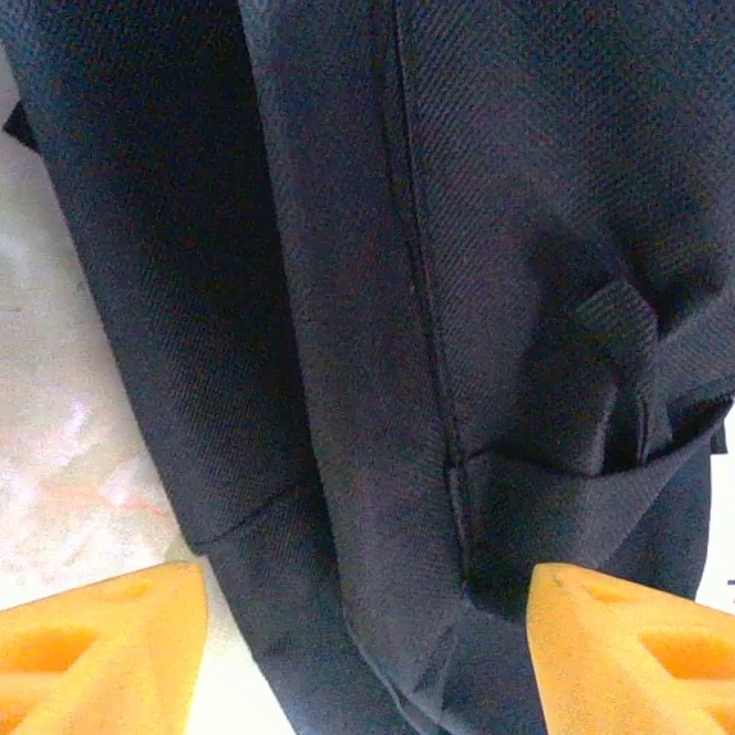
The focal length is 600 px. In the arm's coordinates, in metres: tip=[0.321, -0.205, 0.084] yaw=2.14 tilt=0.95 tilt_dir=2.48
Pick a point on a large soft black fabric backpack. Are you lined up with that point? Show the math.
Large soft black fabric backpack: pixel (300, 264)
Going straight down, the gripper lands at: (163, 467)
Error right in the picture ≈ 0.004 m
Error up in the picture ≈ 0.045 m
Picture right, in the arm's axes = (cos(yaw), sin(yaw)) = (cos(2.14), sin(2.14)) = (-0.539, 0.842)
Picture up, in the arm's axes = (-sin(yaw), cos(yaw)) = (-0.842, -0.539)
Move = error right × picture right + error up × picture up = 0.004 × (-0.539, 0.842) + 0.045 × (-0.842, -0.539) = (-0.040, -0.021) m
New position = tip + move = (0.321, -0.205) + (-0.040, -0.021) = (0.281, -0.226) m
Distance to move = √((-0.040)² + (-0.021)²) = 0.045 m
Lined up (within 0.02 m)? 0.045 ≥ 0.02, so no
